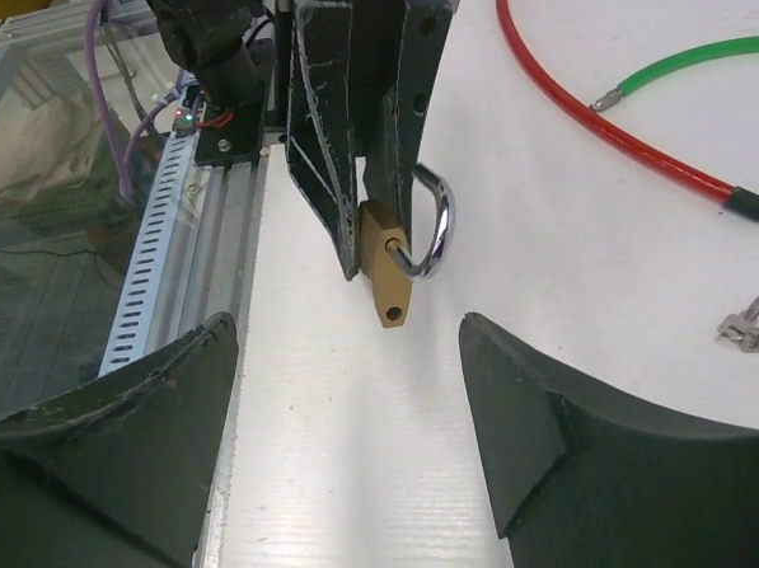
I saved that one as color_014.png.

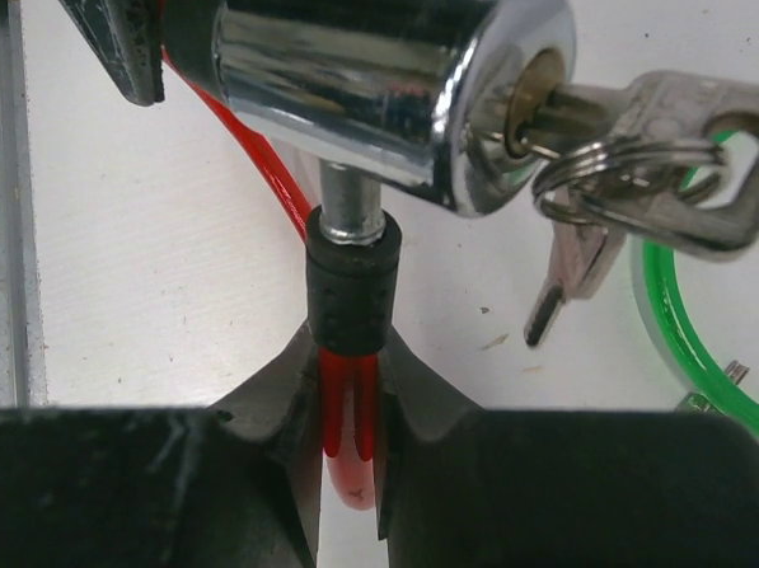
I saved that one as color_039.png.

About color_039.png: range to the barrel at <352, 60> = 5.8 centimeters
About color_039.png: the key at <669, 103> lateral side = Right
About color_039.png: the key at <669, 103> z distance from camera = 5.4 centimeters
